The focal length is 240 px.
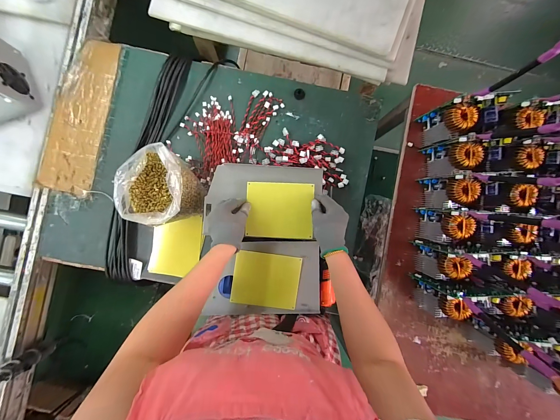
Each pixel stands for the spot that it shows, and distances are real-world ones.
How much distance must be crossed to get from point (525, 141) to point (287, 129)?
0.508m

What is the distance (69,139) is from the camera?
2.074 ft

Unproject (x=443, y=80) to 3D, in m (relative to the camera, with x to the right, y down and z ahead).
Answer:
(0.982, -0.777, 1.448)

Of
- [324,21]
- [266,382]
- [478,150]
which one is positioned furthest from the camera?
[324,21]

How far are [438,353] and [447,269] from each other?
10.75 inches

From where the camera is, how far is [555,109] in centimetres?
48.6

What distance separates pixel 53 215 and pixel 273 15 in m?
0.737

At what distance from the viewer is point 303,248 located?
0.577m

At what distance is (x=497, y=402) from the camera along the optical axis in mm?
605

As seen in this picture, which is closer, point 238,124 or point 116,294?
point 238,124

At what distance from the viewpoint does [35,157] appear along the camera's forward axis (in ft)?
2.063

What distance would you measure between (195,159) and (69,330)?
1.353 m

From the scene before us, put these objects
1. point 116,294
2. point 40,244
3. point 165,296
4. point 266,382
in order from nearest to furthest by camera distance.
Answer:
point 266,382, point 165,296, point 40,244, point 116,294

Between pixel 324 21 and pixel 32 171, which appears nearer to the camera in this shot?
pixel 324 21

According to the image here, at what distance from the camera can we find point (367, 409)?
0.795 ft

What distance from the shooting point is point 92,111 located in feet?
2.114

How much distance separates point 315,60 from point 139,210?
552mm

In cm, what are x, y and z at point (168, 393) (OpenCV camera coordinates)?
(-11.2, 18.3, 24.1)

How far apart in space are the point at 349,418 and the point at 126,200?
53.6 cm

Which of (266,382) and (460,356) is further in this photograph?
(460,356)

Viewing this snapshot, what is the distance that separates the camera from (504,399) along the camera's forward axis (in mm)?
609

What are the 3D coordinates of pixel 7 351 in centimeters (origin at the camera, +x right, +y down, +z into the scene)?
(-69.1, 35.8, 61.2)

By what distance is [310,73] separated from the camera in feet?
4.181
